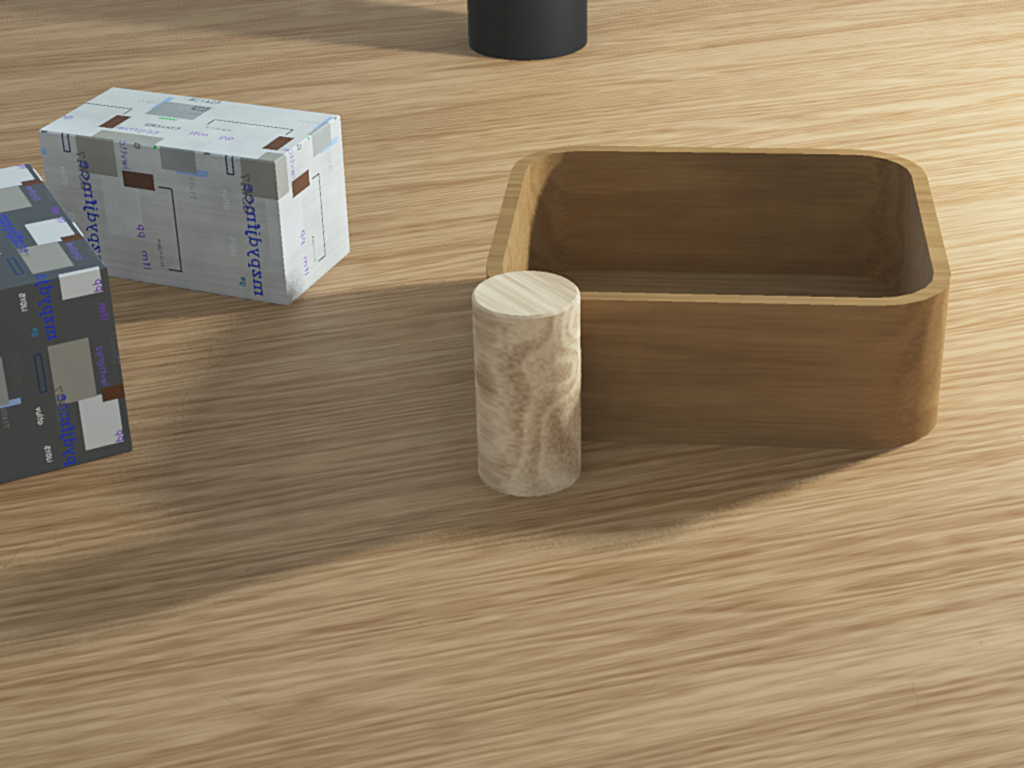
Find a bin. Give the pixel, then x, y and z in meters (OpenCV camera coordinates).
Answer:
[740,248], at (0.106, -0.063, 0.867)

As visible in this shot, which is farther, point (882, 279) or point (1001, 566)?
point (882, 279)

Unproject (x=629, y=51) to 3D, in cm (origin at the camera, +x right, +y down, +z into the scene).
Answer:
(7.4, -20.8, 117.0)

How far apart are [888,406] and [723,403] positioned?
64 millimetres

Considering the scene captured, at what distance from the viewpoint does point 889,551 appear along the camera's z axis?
26.40 inches

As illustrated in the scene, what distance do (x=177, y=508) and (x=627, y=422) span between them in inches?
7.01

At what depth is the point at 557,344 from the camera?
681 mm

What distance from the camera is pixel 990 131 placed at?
1033mm

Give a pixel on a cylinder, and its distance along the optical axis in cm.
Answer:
[527,382], 68.4 cm

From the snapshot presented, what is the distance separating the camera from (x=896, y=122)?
104.9 centimetres

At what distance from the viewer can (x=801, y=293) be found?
2.795 feet

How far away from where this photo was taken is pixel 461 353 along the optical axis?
0.815 meters

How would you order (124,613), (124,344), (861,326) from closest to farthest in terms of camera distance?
(124,613) → (861,326) → (124,344)

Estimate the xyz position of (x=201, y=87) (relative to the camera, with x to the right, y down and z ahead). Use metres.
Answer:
(-0.188, -0.179, 1.131)

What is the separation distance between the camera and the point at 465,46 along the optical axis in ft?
3.895

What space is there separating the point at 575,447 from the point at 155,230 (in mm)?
266

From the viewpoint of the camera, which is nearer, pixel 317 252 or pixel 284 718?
pixel 284 718

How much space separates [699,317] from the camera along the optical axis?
714 mm

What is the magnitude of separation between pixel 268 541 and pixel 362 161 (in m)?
0.376
